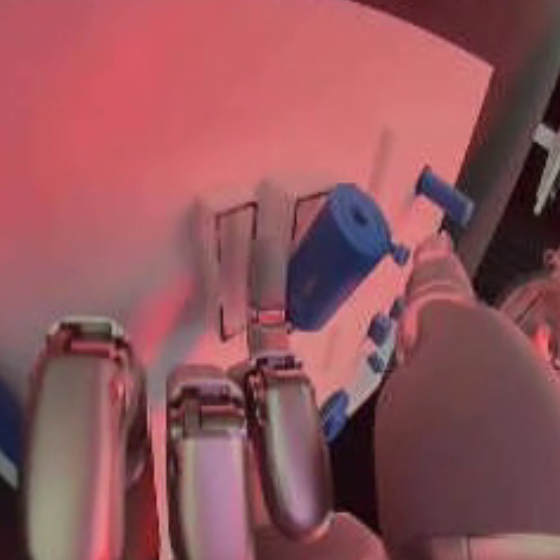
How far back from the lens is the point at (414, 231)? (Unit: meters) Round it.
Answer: 0.26 m
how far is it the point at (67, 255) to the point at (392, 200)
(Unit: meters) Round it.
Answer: 0.19 m
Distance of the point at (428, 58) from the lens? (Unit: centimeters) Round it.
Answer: 17 cm
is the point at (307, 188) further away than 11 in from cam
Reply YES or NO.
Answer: NO
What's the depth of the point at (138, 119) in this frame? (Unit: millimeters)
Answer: 89 mm
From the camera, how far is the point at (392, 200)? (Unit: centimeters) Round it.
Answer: 21 cm
